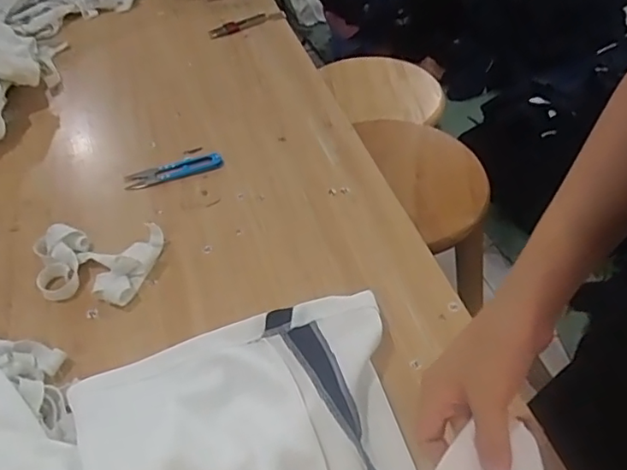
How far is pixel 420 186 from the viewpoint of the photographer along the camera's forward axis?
0.794 meters

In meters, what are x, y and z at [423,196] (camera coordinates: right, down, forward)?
(0.152, -0.054, 0.784)

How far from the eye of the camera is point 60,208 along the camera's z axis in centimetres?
64.2

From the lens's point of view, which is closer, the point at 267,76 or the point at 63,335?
the point at 63,335

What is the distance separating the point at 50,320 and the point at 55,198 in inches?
6.74

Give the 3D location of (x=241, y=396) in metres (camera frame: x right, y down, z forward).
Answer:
(-0.061, 0.137, 0.476)

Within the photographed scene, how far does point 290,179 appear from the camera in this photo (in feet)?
2.190

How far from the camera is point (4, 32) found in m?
0.775

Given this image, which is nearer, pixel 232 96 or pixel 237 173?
pixel 237 173

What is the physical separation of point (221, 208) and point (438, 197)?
1.022 feet

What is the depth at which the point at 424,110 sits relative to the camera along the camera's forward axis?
3.624 feet

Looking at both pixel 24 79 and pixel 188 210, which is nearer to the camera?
pixel 188 210

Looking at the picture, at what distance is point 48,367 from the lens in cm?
49.8

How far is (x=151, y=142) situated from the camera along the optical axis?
72.5cm

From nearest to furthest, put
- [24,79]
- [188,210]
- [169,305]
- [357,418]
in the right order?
[357,418] → [169,305] → [188,210] → [24,79]

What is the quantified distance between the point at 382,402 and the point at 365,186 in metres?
0.269

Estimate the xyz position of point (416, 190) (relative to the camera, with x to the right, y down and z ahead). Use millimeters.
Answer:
(143, -62, 790)

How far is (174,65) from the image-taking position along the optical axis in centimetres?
85.1

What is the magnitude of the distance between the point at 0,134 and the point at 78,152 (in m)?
0.111

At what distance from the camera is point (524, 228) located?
1.511m

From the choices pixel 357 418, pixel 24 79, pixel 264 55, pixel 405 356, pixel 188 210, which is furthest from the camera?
pixel 264 55

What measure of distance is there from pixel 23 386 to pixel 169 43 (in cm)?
60.7

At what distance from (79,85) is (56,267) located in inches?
14.56
